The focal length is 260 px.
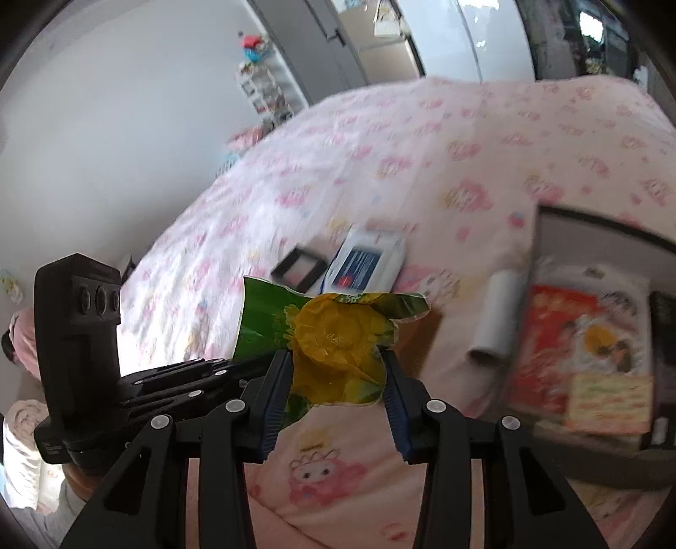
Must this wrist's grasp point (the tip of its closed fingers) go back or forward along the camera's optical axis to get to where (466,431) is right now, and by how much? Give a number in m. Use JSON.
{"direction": "back", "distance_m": 0.070}

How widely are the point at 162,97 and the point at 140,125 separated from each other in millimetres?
300

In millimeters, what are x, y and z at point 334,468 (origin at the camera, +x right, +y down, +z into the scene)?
(0, 175, 211)

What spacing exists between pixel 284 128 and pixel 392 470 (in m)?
1.324

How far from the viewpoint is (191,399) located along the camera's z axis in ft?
0.304

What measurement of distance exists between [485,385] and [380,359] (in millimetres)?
172

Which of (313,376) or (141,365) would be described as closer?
(313,376)

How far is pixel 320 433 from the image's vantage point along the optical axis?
241 millimetres

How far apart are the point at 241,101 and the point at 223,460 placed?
8.879 feet

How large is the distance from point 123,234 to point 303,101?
2.256 m

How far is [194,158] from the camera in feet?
5.920

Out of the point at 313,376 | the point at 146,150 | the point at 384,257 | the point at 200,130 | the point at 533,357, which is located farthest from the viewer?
the point at 200,130

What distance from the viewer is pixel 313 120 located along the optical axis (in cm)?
93.7

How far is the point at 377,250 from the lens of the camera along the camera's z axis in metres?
0.346

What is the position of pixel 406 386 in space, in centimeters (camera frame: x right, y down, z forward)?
(2.5, 3.4, 8.6)

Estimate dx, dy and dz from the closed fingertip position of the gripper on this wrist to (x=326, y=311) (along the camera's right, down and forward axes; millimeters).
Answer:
(-5, -26, 0)

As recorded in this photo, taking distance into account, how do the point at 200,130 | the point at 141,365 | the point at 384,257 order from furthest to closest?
the point at 200,130 → the point at 141,365 → the point at 384,257

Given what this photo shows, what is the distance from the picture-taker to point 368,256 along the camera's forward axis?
34.1 cm

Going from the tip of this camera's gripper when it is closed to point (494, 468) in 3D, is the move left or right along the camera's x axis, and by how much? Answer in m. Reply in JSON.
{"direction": "right", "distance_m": 0.043}

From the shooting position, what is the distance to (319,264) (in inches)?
14.73

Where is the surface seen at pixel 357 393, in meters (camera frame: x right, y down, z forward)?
(0.010, 0.047, 0.110)

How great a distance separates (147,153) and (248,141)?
2.877 feet

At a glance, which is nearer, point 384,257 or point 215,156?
point 384,257

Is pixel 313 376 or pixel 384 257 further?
pixel 384 257

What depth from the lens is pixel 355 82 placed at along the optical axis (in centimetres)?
193.3

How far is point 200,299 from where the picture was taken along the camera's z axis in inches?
17.51

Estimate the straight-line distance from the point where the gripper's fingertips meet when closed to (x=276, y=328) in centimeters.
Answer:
4.4
